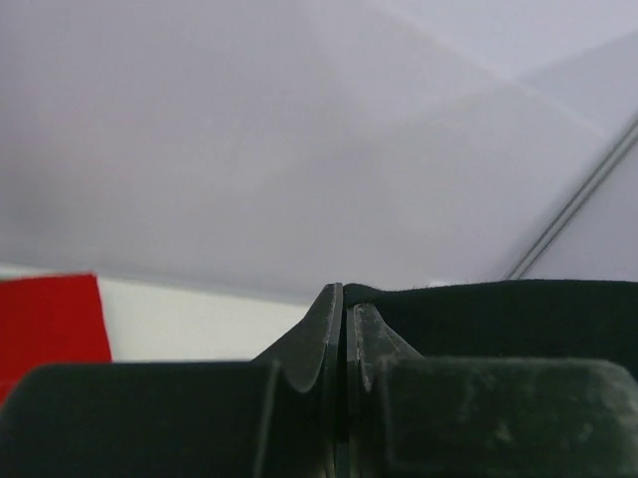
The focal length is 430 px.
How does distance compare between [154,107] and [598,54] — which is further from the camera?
[598,54]

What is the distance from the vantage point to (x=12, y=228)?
0.722 m

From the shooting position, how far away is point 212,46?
0.611 m

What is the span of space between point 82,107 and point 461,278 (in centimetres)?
85.2

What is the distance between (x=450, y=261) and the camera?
3.269ft

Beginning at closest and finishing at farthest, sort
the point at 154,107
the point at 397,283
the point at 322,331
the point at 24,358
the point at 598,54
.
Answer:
the point at 322,331
the point at 24,358
the point at 154,107
the point at 598,54
the point at 397,283

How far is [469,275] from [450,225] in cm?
19.1

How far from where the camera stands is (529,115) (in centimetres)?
78.8

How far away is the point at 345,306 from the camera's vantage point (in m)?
0.117

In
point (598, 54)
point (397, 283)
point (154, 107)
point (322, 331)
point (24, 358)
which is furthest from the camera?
point (397, 283)

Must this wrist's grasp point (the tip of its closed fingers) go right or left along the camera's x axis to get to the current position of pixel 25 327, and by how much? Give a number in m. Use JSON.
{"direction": "left", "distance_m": 0.366}

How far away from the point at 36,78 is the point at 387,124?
515 mm

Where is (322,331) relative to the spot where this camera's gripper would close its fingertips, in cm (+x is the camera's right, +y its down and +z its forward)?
(-0.7, 0.2, -5.2)

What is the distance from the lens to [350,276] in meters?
0.956

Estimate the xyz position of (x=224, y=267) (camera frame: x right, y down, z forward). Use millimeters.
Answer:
(-183, 56, 864)

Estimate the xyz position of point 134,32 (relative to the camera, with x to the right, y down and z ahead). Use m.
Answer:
(-0.242, -0.273, 0.582)

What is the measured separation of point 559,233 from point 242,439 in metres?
1.141

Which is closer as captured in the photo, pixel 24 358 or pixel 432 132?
pixel 24 358

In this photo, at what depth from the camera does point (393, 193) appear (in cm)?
83.6

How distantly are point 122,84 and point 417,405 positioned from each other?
691 millimetres

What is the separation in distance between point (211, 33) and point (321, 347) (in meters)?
0.614

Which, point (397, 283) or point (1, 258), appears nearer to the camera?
point (1, 258)

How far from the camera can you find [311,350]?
8.6 cm

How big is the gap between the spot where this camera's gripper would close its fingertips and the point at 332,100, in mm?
598

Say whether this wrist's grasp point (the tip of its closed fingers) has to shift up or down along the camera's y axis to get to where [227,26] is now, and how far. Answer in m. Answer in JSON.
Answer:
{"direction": "up", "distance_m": 0.311}

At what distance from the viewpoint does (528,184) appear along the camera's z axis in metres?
0.898

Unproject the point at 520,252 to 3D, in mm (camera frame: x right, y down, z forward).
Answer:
(502, 33, 1033)
